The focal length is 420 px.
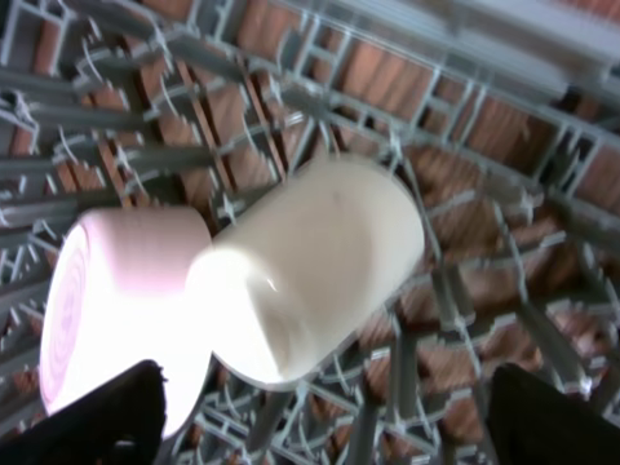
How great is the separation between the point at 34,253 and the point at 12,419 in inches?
5.12

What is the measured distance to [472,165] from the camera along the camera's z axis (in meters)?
0.222

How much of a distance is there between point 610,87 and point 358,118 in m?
0.121

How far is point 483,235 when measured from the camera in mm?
229

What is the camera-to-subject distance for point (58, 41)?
0.259 m

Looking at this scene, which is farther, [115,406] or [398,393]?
[398,393]

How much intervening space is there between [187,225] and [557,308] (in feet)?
0.639

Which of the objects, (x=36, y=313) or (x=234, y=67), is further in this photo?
(x=36, y=313)

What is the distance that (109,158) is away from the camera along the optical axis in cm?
27.6

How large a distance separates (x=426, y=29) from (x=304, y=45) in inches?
3.10

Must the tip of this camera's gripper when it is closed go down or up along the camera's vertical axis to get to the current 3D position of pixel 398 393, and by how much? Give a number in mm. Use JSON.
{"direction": "down", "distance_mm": 49}

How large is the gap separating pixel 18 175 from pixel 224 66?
0.517ft

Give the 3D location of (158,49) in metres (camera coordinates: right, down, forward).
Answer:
(-0.089, -0.108, 0.250)

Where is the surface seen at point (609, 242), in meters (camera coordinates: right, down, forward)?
(0.148, 0.005, 0.200)

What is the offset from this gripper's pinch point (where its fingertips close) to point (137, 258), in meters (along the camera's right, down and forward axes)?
(-0.074, -0.024, 0.079)

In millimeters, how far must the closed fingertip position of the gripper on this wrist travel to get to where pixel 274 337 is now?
38

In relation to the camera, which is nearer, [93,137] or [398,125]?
[398,125]

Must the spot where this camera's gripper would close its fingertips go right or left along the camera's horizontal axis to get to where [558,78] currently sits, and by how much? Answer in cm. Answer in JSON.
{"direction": "right", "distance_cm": 9.5}

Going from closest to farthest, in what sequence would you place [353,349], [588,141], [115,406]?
1. [115,406]
2. [588,141]
3. [353,349]

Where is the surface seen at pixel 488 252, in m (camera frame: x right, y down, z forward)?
(0.100, 0.011, 0.230)

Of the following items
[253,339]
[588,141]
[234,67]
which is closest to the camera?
[253,339]

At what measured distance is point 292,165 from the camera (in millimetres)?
247

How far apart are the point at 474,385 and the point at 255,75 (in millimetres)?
222

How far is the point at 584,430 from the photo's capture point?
0.062 meters

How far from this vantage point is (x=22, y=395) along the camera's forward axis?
32.7cm

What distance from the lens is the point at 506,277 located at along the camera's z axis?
22.9 cm

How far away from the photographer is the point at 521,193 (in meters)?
0.204
